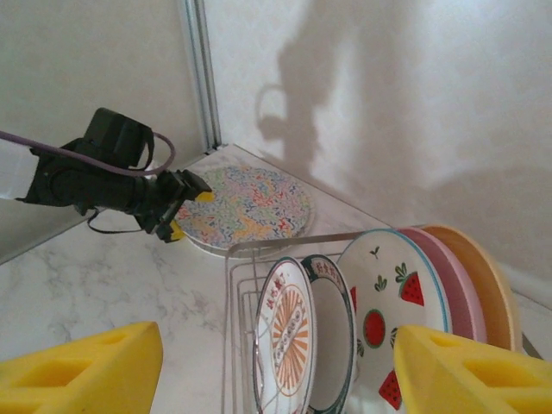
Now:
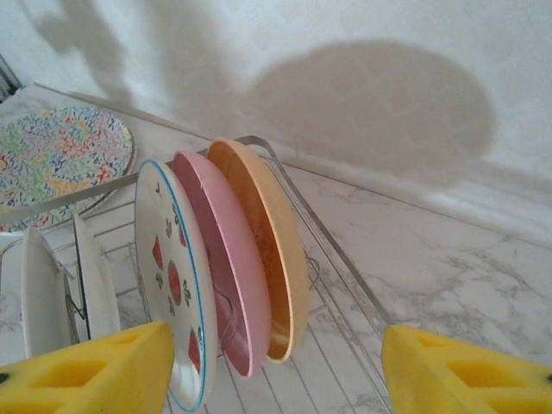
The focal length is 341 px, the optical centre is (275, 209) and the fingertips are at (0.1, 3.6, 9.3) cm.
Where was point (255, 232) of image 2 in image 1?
[484, 303]
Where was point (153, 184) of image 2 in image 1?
[371, 246]
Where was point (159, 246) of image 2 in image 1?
[356, 296]
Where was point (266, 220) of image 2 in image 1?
[494, 291]
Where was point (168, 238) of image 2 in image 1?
[376, 291]
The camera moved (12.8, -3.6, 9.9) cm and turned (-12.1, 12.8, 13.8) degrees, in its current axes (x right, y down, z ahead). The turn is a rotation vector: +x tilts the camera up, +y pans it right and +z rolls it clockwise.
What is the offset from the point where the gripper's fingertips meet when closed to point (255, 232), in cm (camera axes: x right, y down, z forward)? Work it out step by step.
Same point in image 1: (484, 303)
Lens distortion: small
Without the rotation = (484, 303) rotated by (12.1, -12.8, -13.8) degrees = (394, 186)
Shift in x = 394 - 255 = 139 px
Pixels from centre = 394 - 275 = 119 px
Depth = (focal length * move right - pixels from centre * move ahead) / shift = (341 * 12.8 - 119 * 9.9) / 139 = (4364.8 - 1178.1) / 139 = 3186.7 / 139 = 22.9 cm
Right of the camera = (x - centre x) * depth / focal length = (255 - 275) * 22.9 / 341 = -1.3 cm
Down from the camera = (y - centre y) * depth / focal length = (232 - 209) * 22.9 / 341 = 1.5 cm
From the fingertips = (right, down, depth) - fingertips = (-1.3, 1.5, 22.9) - (0.1, 3.6, 9.3) = (-1.4, -2.1, 13.6) cm
Would the fingertips close on that exact spot? no
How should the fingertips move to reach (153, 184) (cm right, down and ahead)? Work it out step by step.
Same point in image 1: (371, 246)
Lens distortion: small
Without the rotation = (371, 246) rotated by (12.1, -12.8, -13.8) degrees = (290, 160)
Shift in x = 290 - 153 = 137 px
Pixels from centre = 290 - 275 = 15 px
Depth = (focal length * move right - pixels from centre * move ahead) / shift = (341 * 12.8 - 15 * 9.9) / 137 = (4364.8 - 148.5) / 137 = 4216.3 / 137 = 30.8 cm
Right of the camera = (x - centre x) * depth / focal length = (153 - 275) * 30.8 / 341 = -11.0 cm
Down from the camera = (y - centre y) * depth / focal length = (184 - 209) * 30.8 / 341 = -2.3 cm
From the fingertips = (right, down, depth) - fingertips = (-11.0, -2.3, 30.8) - (0.1, 3.6, 9.3) = (-11.1, -5.9, 21.5) cm
Would the fingertips close on that exact spot? no
